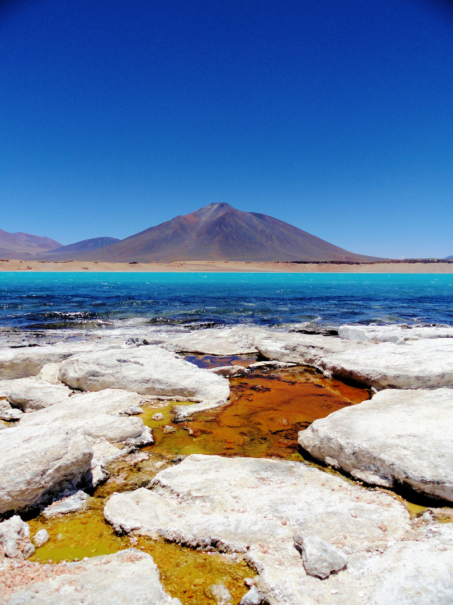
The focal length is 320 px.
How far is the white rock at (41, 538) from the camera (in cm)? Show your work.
Edge pixels: (33, 542), (48, 532)
Actual size: about 18.3 cm
Size in pixels = sqrt((48 - 33)^2 + (542 - 532)^2) = 18 px
Distance = focal length * actual size / size in pixels = 320 * 18.3 / 18 = 325.3 cm
